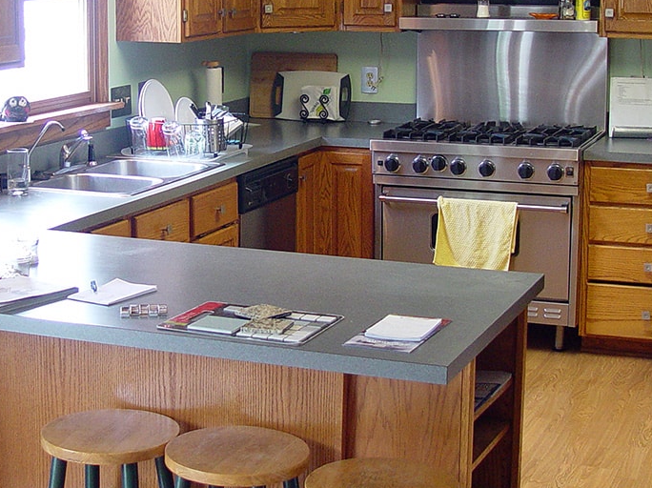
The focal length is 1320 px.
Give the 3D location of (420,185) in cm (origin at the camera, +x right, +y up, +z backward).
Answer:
(43, 27, -603)

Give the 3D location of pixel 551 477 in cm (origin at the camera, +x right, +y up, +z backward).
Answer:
(76, -79, -457)

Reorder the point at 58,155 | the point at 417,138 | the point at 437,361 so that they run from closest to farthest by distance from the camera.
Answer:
the point at 437,361, the point at 58,155, the point at 417,138

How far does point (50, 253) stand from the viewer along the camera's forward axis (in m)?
3.80

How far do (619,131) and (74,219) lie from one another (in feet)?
9.81

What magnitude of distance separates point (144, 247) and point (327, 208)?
242 centimetres

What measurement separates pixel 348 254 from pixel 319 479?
331 cm

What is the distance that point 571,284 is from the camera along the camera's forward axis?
5899 mm

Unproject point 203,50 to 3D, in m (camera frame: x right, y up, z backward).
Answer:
(-0.60, 0.96, -6.43)

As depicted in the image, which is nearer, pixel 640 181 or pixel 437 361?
pixel 437 361

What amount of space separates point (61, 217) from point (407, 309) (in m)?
1.51

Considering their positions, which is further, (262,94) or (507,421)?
(262,94)

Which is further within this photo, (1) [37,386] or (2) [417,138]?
(2) [417,138]

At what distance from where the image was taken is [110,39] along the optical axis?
5.55m

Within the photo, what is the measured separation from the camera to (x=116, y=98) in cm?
564

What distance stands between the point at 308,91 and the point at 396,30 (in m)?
0.67

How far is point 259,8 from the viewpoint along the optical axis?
20.5ft

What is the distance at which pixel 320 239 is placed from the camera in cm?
624

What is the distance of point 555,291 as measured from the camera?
5.94m

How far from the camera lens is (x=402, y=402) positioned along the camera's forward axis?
3.14 metres

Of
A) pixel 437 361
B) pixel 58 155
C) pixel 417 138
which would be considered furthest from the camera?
pixel 417 138

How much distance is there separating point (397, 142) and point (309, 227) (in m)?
0.58

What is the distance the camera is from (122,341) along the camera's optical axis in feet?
10.0
